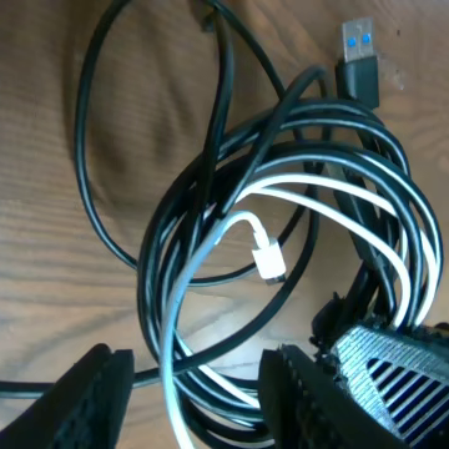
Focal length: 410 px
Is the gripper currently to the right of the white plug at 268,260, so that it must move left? no
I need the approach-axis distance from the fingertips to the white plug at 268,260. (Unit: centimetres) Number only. 6.2
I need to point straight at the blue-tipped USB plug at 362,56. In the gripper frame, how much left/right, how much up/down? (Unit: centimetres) right: 12.8, up: 5.2
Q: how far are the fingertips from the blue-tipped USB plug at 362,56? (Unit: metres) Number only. 0.301
